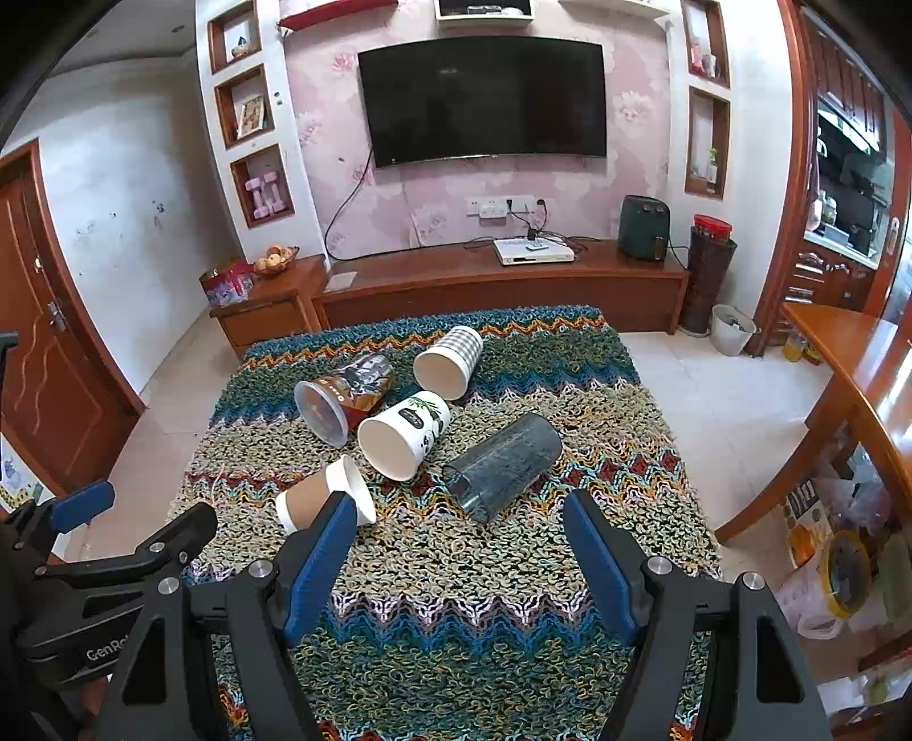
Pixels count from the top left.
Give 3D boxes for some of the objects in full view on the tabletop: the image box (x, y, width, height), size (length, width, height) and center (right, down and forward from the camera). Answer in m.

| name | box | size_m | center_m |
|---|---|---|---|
| dark glass cup | [442, 413, 120, 110] | [0.101, 0.075, 0.065] | [0.042, 0.088, 0.322] |
| white paper cup | [357, 390, 94, 91] | [0.096, 0.062, 0.077] | [-0.043, 0.070, 0.346] |

